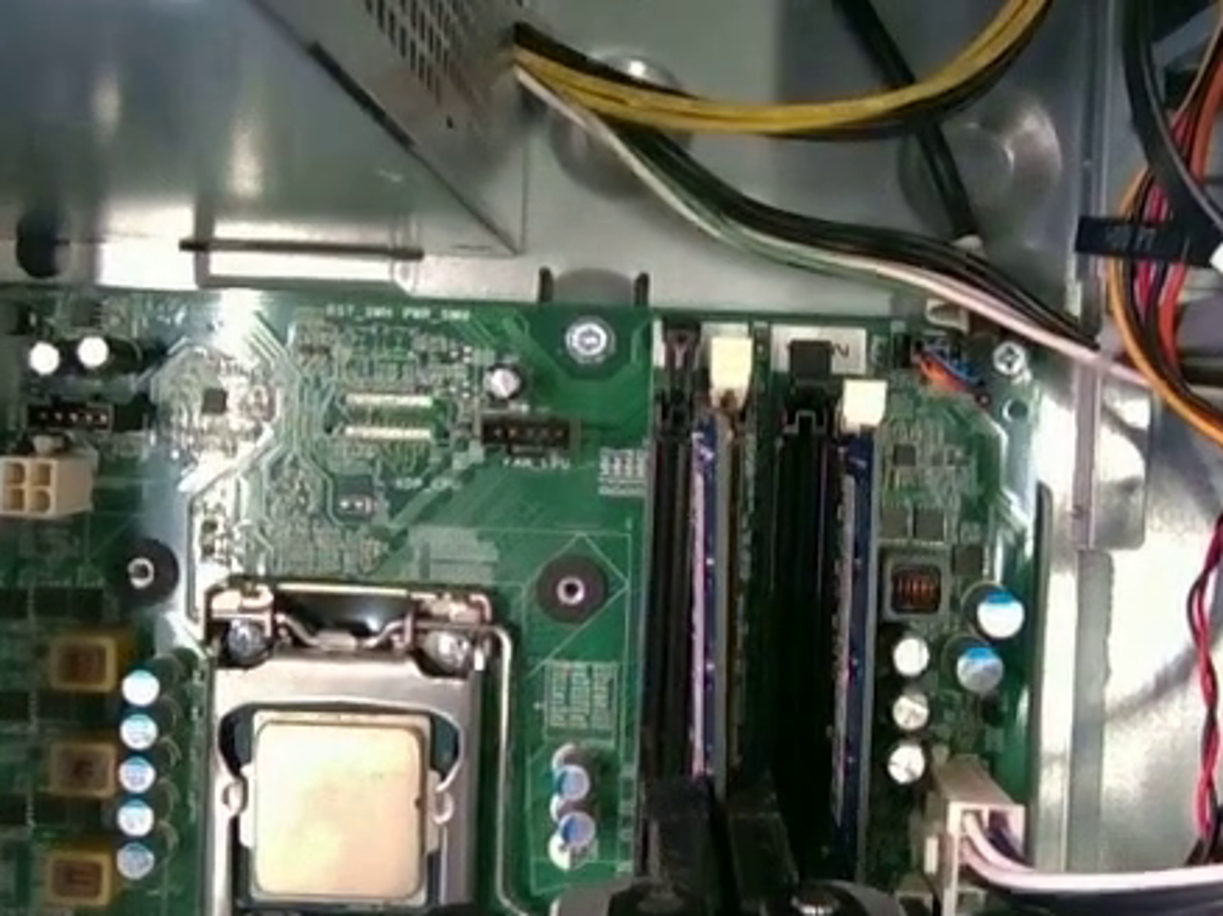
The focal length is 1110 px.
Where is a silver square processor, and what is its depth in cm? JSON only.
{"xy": [333, 825], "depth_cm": 18.6}
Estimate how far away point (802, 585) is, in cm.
18.2
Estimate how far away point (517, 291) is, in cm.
19.9
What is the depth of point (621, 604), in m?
0.191
